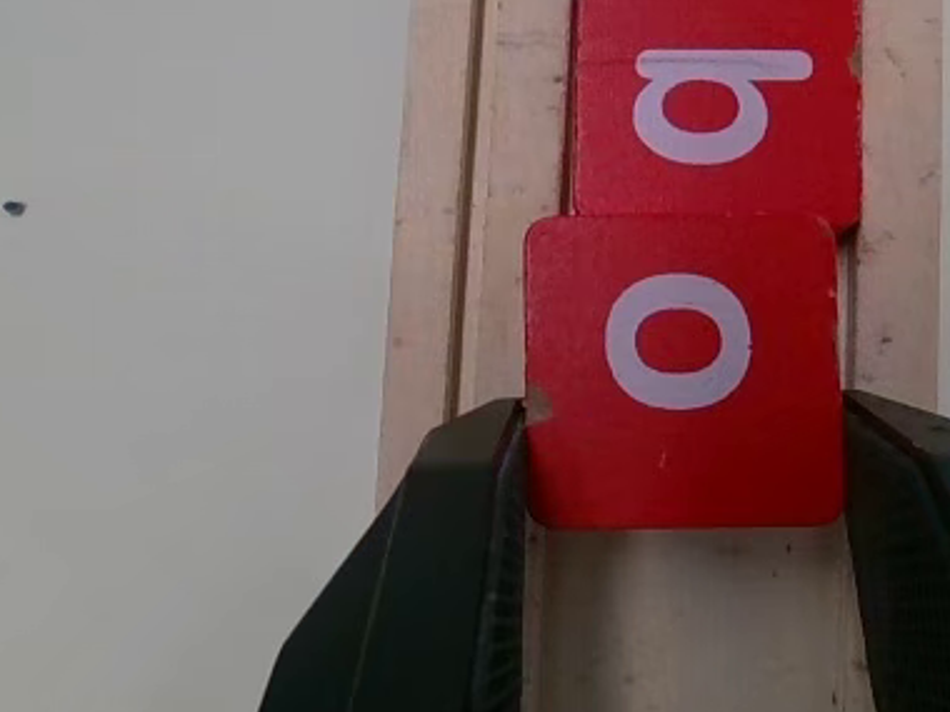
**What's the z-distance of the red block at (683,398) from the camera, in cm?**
Around 9.1 cm.

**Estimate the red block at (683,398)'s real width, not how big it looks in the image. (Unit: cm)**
Best guess: 2.9 cm.

